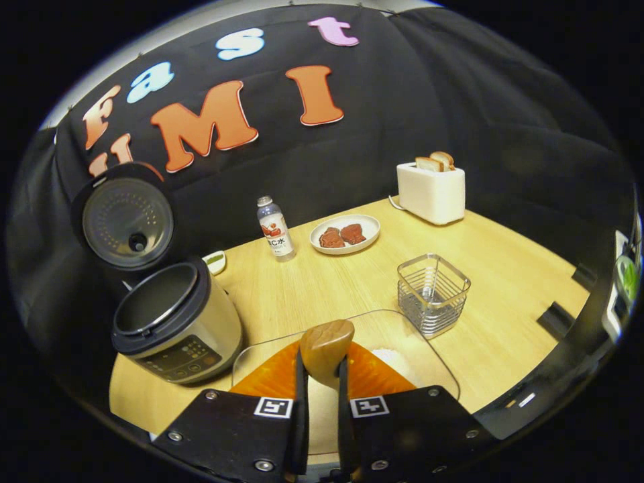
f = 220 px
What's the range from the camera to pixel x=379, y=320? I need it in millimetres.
313 mm.
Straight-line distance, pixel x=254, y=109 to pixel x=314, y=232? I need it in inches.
It comes to 21.5 in.
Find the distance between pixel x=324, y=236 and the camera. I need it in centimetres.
Approximately 64.1 cm.
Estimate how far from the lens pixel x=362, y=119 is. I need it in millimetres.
It's roughly 698 mm from the lens.
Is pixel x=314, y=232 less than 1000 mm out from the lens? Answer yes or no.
yes
